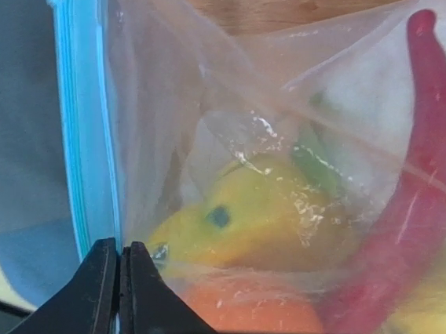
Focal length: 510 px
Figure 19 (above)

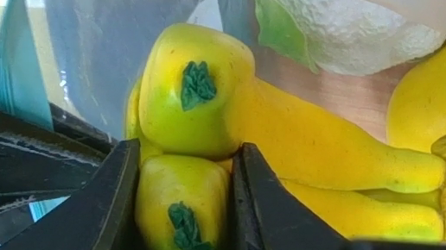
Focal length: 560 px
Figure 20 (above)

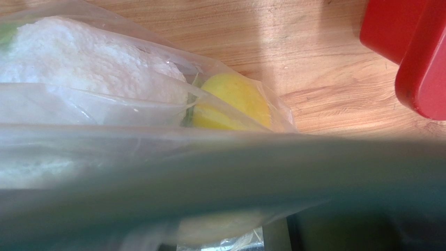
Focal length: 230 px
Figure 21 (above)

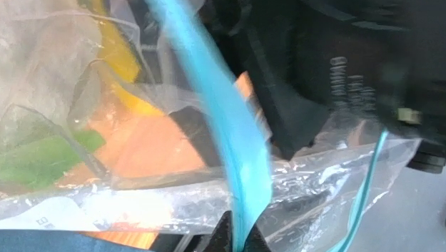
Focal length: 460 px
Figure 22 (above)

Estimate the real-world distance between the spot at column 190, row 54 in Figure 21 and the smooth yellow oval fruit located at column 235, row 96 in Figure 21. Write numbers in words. Four centimetres.
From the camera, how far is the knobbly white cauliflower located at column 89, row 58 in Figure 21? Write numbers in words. Thirteen centimetres.
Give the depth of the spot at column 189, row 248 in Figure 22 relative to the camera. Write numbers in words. Thirty-four centimetres.
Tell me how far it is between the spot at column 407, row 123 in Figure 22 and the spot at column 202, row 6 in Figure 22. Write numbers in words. Seven centimetres.
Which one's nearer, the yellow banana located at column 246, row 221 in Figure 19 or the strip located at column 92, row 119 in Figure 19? The strip.
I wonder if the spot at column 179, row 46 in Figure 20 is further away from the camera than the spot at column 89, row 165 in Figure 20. No.
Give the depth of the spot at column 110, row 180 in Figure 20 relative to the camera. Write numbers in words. Eleven centimetres.
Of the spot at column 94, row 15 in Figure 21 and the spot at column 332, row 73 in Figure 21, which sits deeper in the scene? The spot at column 332, row 73 in Figure 21.
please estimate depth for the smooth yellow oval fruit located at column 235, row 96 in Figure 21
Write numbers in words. Sixteen centimetres.
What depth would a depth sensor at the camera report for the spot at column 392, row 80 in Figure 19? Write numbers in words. Thirty-one centimetres.
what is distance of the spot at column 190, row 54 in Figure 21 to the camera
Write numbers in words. Sixteen centimetres.
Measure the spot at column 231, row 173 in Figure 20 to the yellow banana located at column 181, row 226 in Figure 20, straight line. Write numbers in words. Two centimetres.
